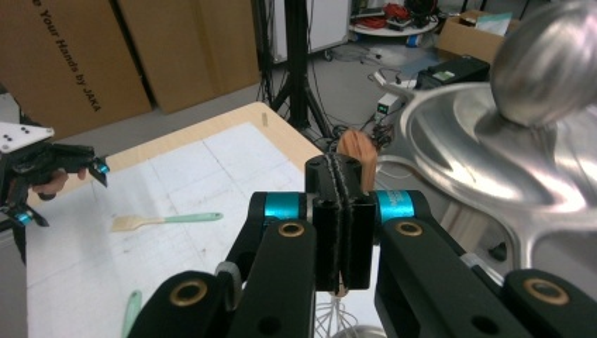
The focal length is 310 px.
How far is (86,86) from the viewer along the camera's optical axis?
1.722m

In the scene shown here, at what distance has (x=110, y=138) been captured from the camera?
71.20 inches

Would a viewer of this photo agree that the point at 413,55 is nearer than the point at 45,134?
No

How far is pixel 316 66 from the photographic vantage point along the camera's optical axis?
2445 mm

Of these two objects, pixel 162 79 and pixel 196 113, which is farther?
pixel 196 113

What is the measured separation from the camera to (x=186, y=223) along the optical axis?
1.863ft

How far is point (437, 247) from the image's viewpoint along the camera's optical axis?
6.4 centimetres

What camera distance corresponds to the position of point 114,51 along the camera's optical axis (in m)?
1.709

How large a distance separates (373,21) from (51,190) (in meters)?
2.706

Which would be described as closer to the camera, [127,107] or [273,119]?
[273,119]

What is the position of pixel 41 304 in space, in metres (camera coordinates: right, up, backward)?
(-0.393, -0.209, -0.464)

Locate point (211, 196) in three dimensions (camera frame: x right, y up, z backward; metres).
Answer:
(-0.175, -0.057, -0.614)

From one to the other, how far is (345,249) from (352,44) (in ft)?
9.519

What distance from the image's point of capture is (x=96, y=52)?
1.663 m

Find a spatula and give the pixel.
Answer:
(165, 220)

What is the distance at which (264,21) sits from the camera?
203.3 cm

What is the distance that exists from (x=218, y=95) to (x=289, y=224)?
2184 millimetres

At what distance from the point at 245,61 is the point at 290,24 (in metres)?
0.755
